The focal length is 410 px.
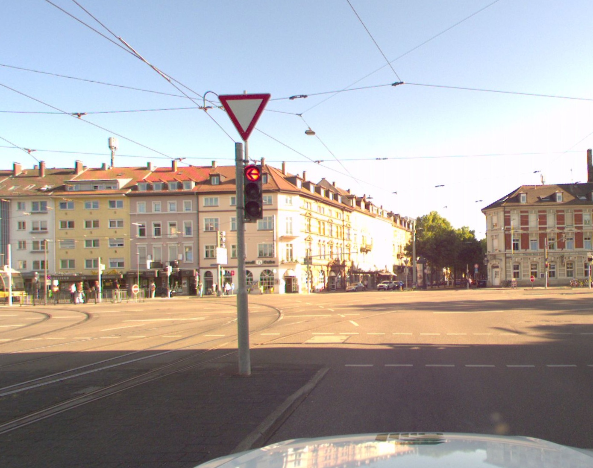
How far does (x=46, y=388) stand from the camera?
21.2 ft

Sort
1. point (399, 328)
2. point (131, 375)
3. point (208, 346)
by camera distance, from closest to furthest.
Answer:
1. point (131, 375)
2. point (208, 346)
3. point (399, 328)

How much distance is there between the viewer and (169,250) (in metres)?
65.1

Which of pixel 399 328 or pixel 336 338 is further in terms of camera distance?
pixel 399 328

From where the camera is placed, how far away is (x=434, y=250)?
6502 cm

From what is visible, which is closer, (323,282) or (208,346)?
(208,346)

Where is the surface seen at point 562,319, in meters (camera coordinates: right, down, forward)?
(8.65, 2.70, 11.74)

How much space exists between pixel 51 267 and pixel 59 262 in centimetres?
124

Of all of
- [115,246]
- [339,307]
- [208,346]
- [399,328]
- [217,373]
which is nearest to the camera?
[217,373]

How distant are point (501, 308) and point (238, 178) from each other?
46.7 feet

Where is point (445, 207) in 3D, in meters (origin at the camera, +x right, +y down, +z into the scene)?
(8.49, -1.56, 22.49)

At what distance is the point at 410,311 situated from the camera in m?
16.3

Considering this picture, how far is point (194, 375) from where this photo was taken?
21.9ft

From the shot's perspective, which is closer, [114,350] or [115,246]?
[114,350]

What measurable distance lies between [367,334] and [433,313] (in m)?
6.04

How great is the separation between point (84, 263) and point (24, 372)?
6520cm

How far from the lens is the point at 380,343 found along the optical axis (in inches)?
344

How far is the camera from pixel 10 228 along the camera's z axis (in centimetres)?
7131

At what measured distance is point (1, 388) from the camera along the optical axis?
263 inches

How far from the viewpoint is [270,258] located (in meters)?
60.8

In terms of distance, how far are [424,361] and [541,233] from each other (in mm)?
54043

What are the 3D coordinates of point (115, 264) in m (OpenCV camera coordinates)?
(-24.17, 4.71, 66.98)

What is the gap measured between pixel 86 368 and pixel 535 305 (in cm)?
1712
